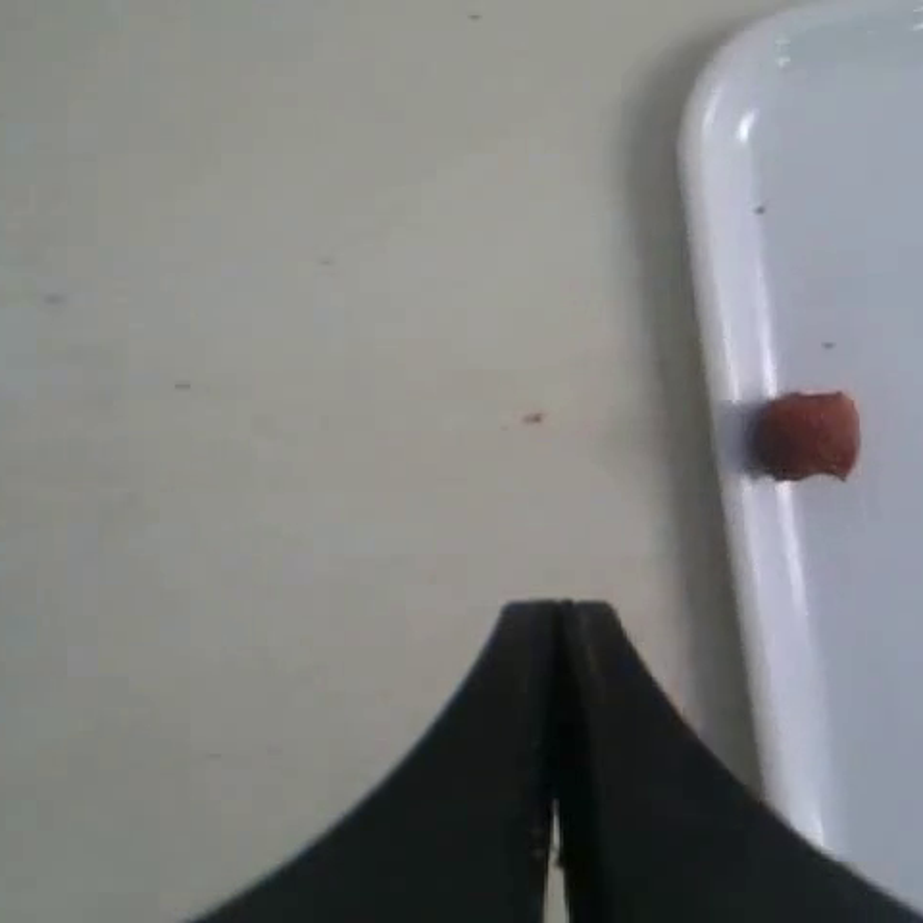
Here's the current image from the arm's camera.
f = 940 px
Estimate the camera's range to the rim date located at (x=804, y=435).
About 22.9 cm from the camera.
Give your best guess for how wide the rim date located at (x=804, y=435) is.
About 2.9 cm, judging by the image.
